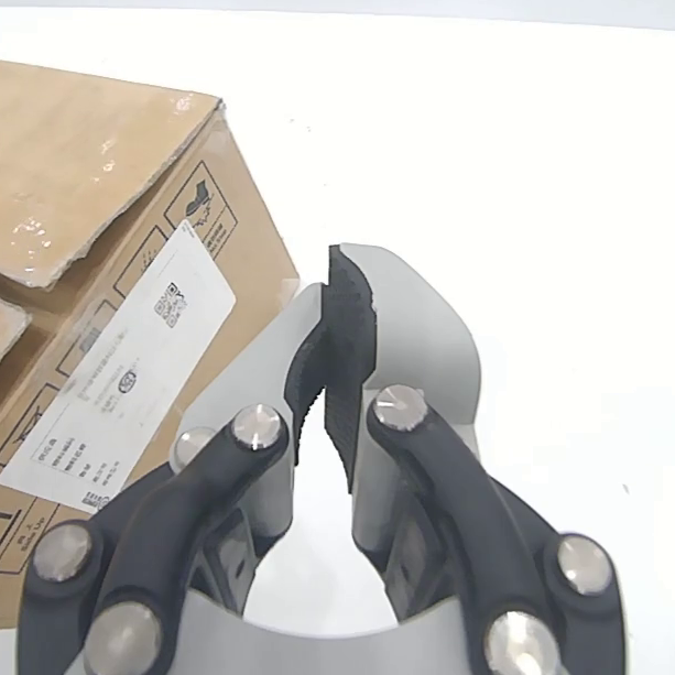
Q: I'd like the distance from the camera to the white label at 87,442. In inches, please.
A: 9.1 in
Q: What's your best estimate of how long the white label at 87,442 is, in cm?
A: 13.0 cm
